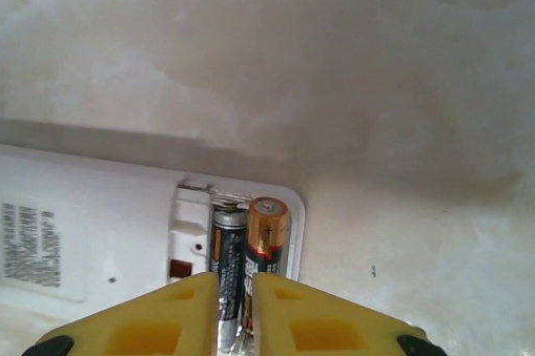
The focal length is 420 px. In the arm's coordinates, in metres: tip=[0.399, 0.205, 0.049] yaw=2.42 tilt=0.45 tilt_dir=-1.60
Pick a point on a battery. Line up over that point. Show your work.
Battery: pixel (269, 213)
Where the gripper would land: (255, 261)
Offset right in the picture ≈ 0.004 m
Offset up in the picture ≈ 0.014 m
Picture right, in the arm's axes = (cos(yaw), sin(yaw)) = (cos(2.42), sin(2.42)) = (-0.751, 0.661)
Picture up, in the arm's axes = (-sin(yaw), cos(yaw)) = (-0.661, -0.751)
Move = offset right · picture right + offset up · picture up = 0.004 · (-0.751, 0.661) + 0.014 · (-0.661, -0.751) = (-0.012, -0.008) m
Target = tip + move = (0.399, 0.205) + (-0.012, -0.008) = (0.387, 0.197) m
Length of the move = √((-0.012)² + (-0.008)²) = 0.014 m
Already lined up (within 0.02 m)? 0.014 < 0.02, so yes
